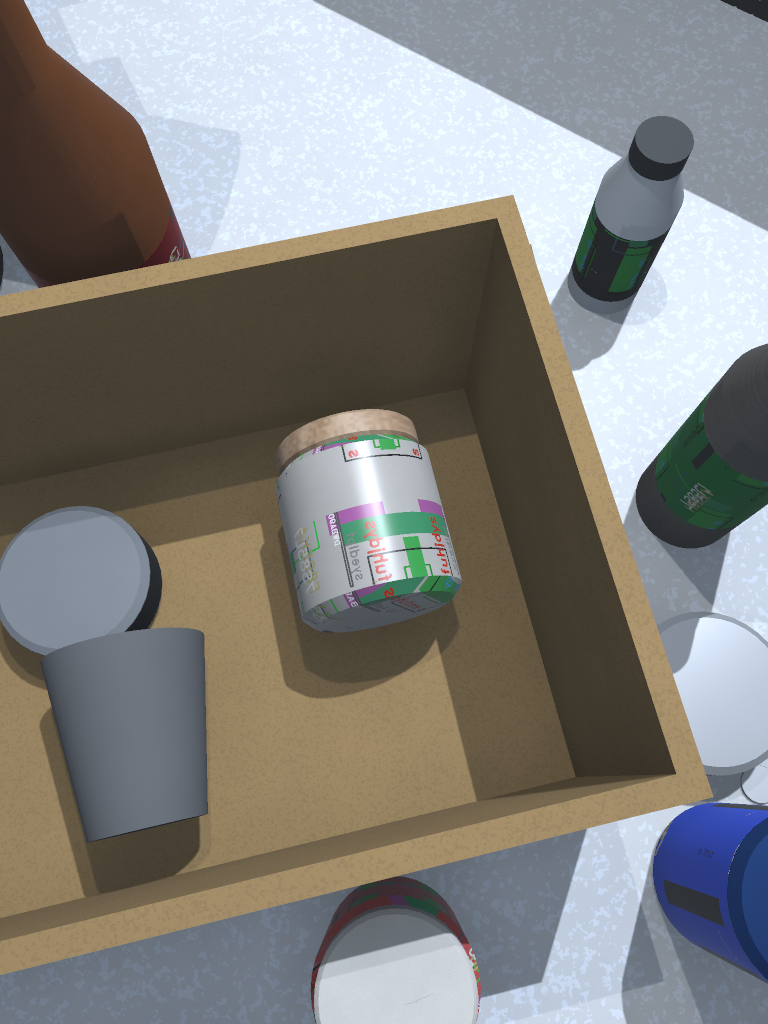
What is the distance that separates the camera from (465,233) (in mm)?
374

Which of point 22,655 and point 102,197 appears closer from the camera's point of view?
point 102,197

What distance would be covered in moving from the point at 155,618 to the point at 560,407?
10.61 inches

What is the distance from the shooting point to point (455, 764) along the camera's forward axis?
1.502ft

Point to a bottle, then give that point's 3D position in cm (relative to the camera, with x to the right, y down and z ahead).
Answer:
[631, 217], at (13.5, -16.1, 45.8)

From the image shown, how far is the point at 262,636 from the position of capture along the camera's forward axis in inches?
18.89

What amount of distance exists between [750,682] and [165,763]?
30.0 centimetres

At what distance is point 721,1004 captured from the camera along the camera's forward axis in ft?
1.393

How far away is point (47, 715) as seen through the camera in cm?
46.7

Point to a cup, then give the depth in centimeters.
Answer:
[132,727], 39.2 centimeters

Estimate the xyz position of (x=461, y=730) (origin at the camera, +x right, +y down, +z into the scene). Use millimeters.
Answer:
(43, 121, 463)

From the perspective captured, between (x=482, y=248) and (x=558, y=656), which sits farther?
(x=558, y=656)

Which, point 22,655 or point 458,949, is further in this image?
point 22,655

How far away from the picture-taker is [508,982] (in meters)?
0.428

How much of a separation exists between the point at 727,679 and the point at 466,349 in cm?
22.8

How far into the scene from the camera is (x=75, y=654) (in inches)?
15.68

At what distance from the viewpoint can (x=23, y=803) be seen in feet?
1.485

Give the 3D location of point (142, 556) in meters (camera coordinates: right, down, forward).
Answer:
(-0.133, 0.024, 0.460)

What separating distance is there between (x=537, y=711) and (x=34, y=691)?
282mm
